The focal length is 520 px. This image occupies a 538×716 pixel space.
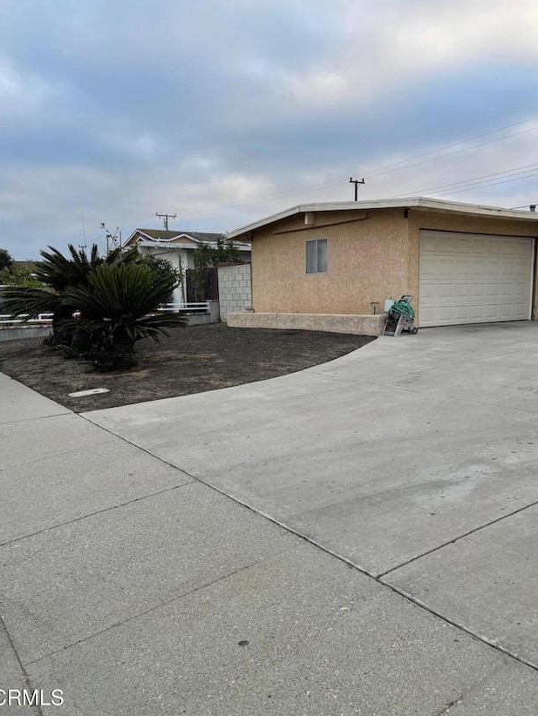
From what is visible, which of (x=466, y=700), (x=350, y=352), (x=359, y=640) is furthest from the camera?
(x=350, y=352)

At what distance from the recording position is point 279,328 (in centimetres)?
1581

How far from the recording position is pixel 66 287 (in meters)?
10.5

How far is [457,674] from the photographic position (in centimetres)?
211

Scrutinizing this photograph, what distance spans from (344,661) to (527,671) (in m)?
0.73

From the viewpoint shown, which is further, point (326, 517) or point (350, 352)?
point (350, 352)

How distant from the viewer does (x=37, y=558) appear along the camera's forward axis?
125 inches

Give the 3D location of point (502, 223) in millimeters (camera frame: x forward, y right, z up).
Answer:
(15021, 6709, 3871)

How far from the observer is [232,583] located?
2.83 meters

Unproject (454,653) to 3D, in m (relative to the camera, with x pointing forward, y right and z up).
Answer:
(2.23, 0.79, -1.26)

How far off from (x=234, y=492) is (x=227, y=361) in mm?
6498

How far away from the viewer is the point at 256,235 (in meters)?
17.7

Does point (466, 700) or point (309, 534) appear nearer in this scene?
point (466, 700)

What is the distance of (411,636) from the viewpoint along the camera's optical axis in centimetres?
235

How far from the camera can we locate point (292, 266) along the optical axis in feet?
54.0

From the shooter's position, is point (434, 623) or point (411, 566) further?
point (411, 566)

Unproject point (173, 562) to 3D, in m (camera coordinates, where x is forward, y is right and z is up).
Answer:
(3.07, -0.56, -1.20)

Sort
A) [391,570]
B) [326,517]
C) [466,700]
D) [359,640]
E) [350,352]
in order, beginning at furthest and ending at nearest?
[350,352], [326,517], [391,570], [359,640], [466,700]

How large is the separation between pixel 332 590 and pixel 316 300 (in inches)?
525

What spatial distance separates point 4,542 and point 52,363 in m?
8.20

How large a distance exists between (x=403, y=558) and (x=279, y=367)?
6.61m

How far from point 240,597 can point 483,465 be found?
250 cm

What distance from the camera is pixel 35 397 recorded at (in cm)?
786
